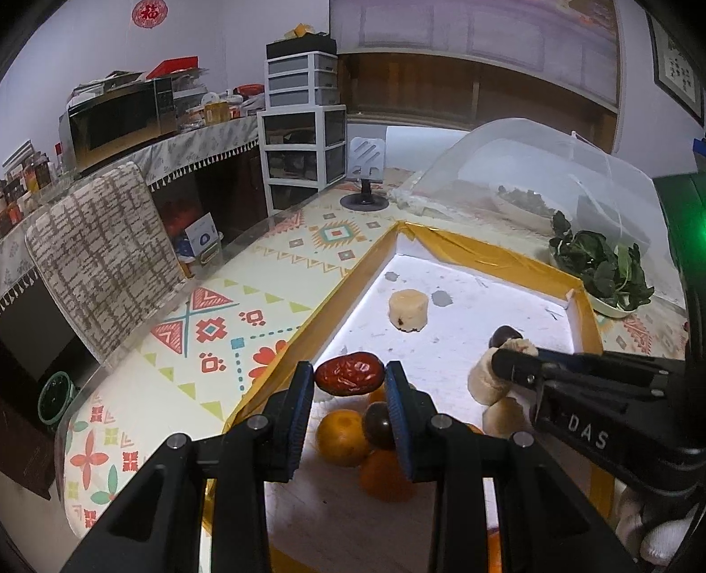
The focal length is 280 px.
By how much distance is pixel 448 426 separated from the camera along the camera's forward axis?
7.2cm

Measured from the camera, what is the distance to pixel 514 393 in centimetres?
17.4

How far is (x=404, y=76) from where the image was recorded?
3.880 ft

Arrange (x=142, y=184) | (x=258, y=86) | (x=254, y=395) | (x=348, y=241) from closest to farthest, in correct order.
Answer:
(x=254, y=395) < (x=348, y=241) < (x=142, y=184) < (x=258, y=86)

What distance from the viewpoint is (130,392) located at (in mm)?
165

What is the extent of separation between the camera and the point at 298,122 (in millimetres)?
1186

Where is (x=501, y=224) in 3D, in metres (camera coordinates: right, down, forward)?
(0.246, -0.105, 0.402)

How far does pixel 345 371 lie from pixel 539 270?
25.2 centimetres

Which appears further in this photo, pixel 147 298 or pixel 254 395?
pixel 147 298

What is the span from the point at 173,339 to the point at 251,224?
5.006ft

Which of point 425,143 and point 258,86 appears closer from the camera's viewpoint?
point 425,143

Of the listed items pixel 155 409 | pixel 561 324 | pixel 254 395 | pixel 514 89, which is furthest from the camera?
pixel 514 89

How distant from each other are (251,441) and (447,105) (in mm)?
1614

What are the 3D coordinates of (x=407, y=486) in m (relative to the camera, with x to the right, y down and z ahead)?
(0.029, 0.103, 0.113)

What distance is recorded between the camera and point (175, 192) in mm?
1308

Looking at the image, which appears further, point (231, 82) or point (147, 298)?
point (231, 82)

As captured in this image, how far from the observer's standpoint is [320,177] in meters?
1.309

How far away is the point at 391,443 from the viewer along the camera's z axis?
4.70 inches

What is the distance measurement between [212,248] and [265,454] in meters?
1.432

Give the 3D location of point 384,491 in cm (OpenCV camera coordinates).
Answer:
(1.6, 10.4, 11.1)

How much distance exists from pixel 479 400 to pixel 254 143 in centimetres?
153.4

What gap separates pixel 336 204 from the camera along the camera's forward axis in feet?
1.464

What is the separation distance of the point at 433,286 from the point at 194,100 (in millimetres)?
1540
